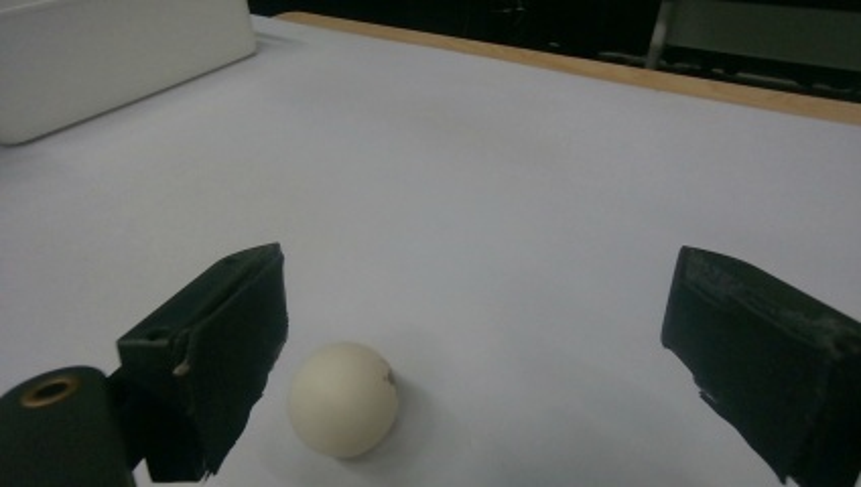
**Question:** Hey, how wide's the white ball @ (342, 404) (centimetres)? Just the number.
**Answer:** 3.8

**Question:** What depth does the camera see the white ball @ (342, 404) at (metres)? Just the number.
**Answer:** 0.152

